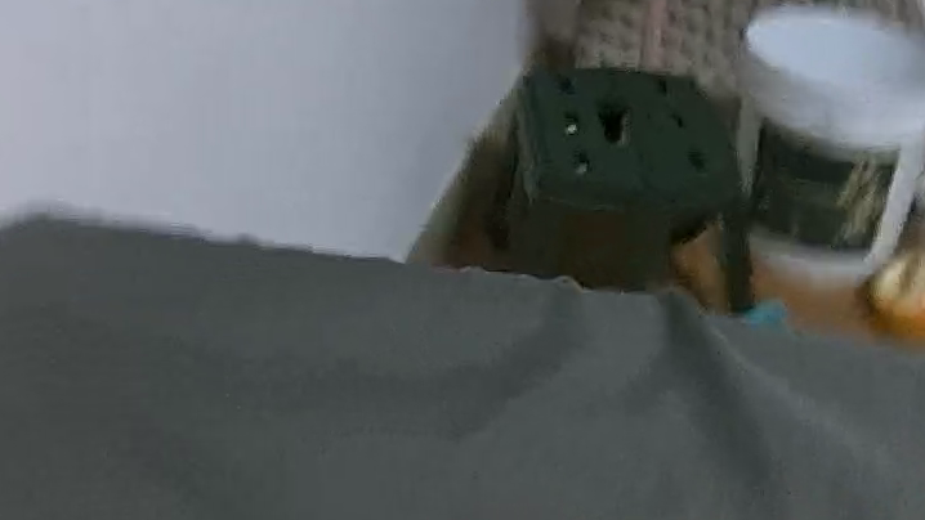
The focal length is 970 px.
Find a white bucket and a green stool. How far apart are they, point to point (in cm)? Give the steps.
White bucket: at (844, 98), depth ≈ 94.5 cm
Green stool: at (621, 167), depth ≈ 93.2 cm
Gap across the image ≈ 24.6 cm
Depth gap = 94.5 - 93.2 = 1.3 cm
Total distance = √(gap across the image² + depth gap²) = √(24.6² + 1.3²) = 24.6 cm
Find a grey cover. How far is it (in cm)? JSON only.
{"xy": [106, 476], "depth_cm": 25.0}
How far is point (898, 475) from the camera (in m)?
0.27
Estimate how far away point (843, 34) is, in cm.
105.7
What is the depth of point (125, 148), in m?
0.47
